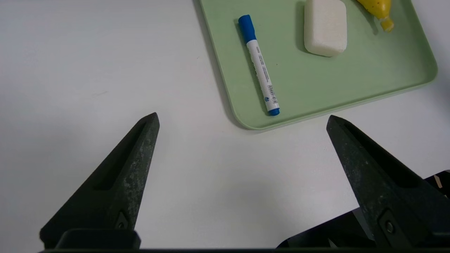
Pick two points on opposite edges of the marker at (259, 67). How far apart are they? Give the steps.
Actual span ≈ 14.5 cm
Endpoints: (243, 15), (275, 115)
Span in the image = √((275 − 243)² + (115 − 15)²) = 105 px
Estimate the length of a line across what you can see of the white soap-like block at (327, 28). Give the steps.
Actual span ≈ 6.4 cm
Endpoints: (304, 28), (346, 28)
Span in the image = 346 − 304 = 42 px
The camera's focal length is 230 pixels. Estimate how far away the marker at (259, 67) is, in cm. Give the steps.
Depth = focal length × actual span / span in the image = 230 × 14.5 / 105 = 31.8 cm
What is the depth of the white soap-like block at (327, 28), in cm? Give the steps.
Depth = focal length × actual span / span in the image = 230 × 6.4 / 42 = 35.0 cm
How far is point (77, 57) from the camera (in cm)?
26.9
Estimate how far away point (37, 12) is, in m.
0.269
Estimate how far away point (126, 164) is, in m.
0.086
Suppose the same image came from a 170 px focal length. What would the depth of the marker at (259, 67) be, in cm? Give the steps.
Depth = focal length × actual span / span in the image = 170 × 14.5 / 105 = 23.5 cm
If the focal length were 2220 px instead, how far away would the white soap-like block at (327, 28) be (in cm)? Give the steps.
Depth = focal length × actual span / span in the image = 2220 × 6.4 / 42 = 338.3 cm
